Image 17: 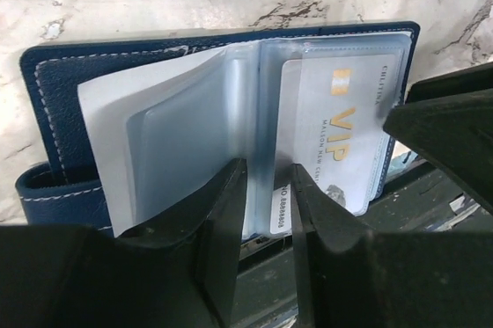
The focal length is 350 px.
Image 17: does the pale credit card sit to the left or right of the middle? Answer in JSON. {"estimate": "right"}
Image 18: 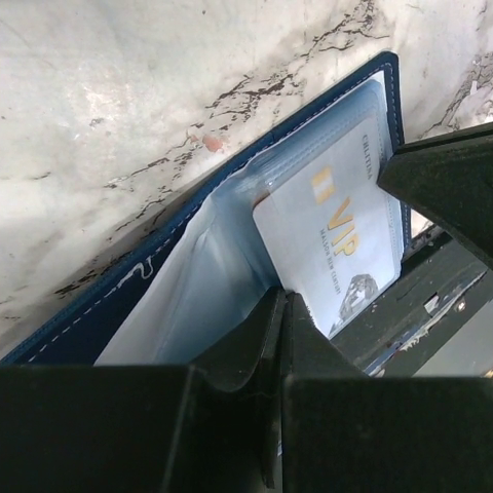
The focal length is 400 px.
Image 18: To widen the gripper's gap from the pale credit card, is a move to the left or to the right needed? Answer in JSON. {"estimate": "left"}
